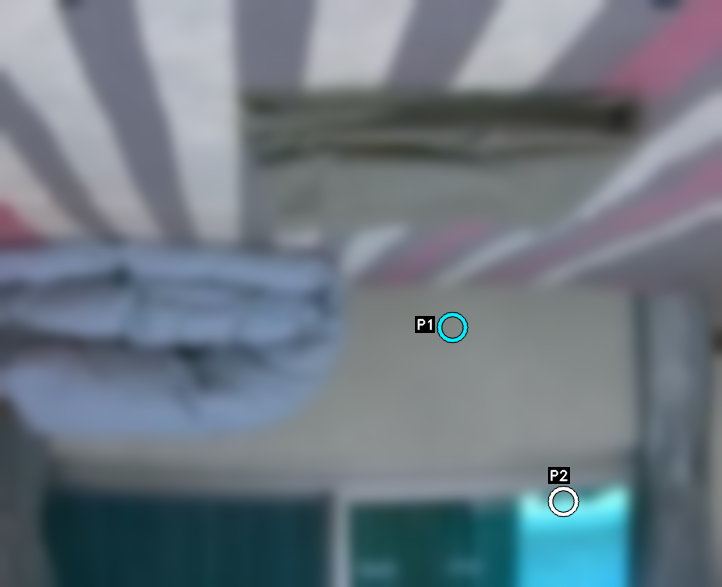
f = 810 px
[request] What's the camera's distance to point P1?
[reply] 6.7 feet.
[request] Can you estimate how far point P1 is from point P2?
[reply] 1.9 feet.
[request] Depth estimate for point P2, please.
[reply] 6.9 feet.
